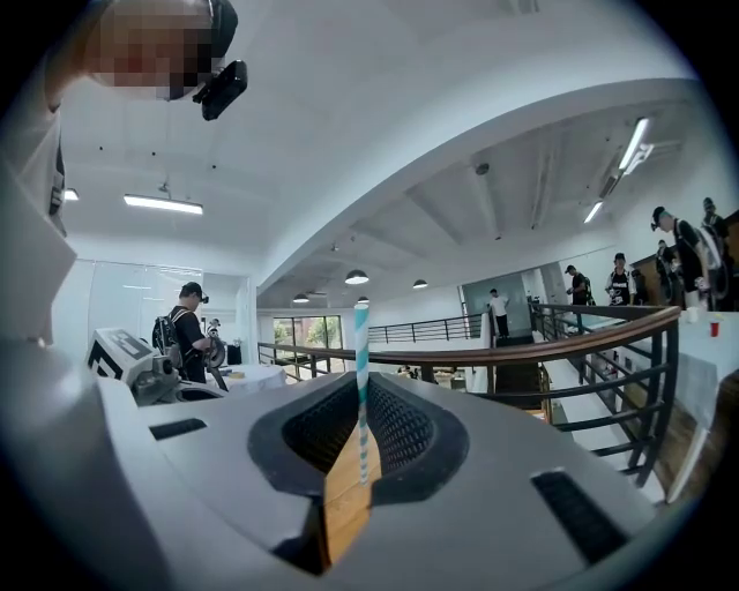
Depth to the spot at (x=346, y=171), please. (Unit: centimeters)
Roughly 152.9 centimeters.
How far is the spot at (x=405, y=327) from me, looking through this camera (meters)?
Roughly 7.395 meters.
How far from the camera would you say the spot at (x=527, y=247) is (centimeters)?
Roughly 469.4 centimeters.
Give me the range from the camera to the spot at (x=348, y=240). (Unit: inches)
Roughly 191.5 inches.
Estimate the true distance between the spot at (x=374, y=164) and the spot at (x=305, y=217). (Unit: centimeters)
Roughly 118.0 centimeters.
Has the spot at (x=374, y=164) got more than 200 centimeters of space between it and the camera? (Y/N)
N.
